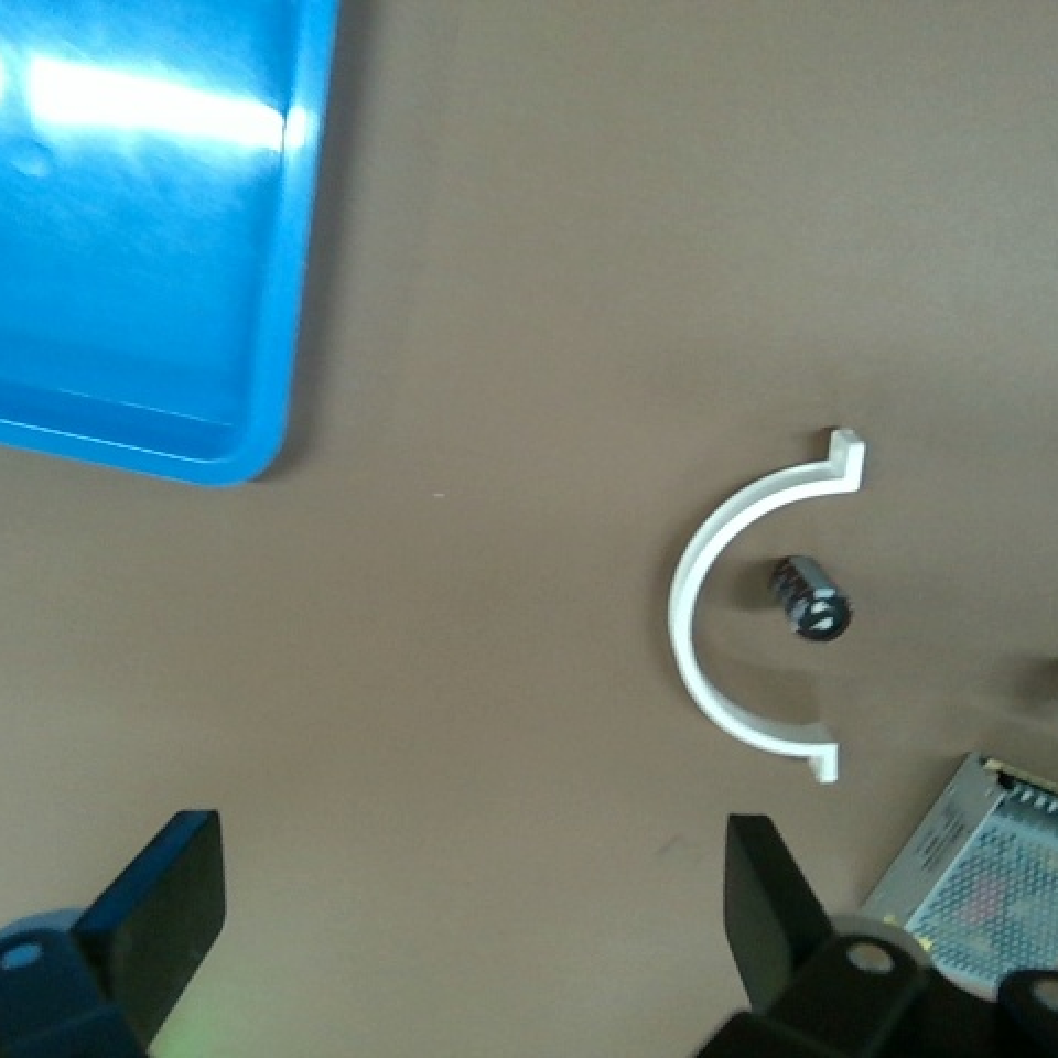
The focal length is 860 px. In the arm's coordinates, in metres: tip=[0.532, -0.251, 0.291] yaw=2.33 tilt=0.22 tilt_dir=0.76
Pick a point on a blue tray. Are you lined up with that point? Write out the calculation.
Blue tray: at (67, 186)
Spot straight below the gripper: (505, 486)
Offset right in the image: about -0.201 m
Offset up in the image: about 0.152 m
Image right, in the arm's axes = (cos(yaw), sin(yaw)) = (cos(2.33), sin(2.33)) = (-0.688, 0.725)
Image up, in the arm's axes = (-sin(yaw), cos(yaw)) = (-0.725, -0.688)
Move = offset right * image right + offset up * image up = -0.201 * (-0.688, 0.725) + 0.152 * (-0.725, -0.688) = (0.028, -0.250) m
Goal = tip + move = (0.532, -0.251) + (0.028, -0.250) = (0.560, -0.501) m
Distance to move = sqrt(0.028^2 + (-0.250)^2) = 0.252 m
Lined up (within 0.02 m)? 0.252 >= 0.02, so no
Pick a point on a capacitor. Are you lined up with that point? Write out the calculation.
Capacitor: at (816, 607)
Spot straight below the gripper: (505, 486)
Offset right in the image: about 0.152 m
Offset up in the image: about -0.052 m
Image right, in the arm's axes = (cos(yaw), sin(yaw)) = (cos(2.33), sin(2.33)) = (-0.688, 0.725)
Image up, in the arm's axes = (-sin(yaw), cos(yaw)) = (-0.725, -0.688)
Move = offset right * image right + offset up * image up = 0.152 * (-0.688, 0.725) + (-0.052) * (-0.725, -0.688) = (-0.067, 0.146) m
Goal = tip + move = (0.532, -0.251) + (-0.067, 0.146) = (0.465, -0.105) m
Distance to move = sqrt((-0.067)^2 + 0.146^2) = 0.161 m
Lined up (within 0.02 m)? 0.161 >= 0.02, so no
